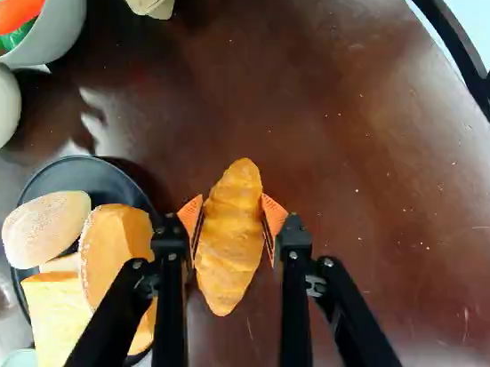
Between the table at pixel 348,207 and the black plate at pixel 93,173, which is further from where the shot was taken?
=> the black plate
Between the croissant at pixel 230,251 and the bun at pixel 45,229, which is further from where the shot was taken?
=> the bun
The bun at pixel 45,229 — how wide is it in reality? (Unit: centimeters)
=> 6.8 cm
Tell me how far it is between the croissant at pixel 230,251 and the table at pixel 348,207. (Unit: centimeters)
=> 10.9 cm
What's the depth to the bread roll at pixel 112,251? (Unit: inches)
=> 7.4 in
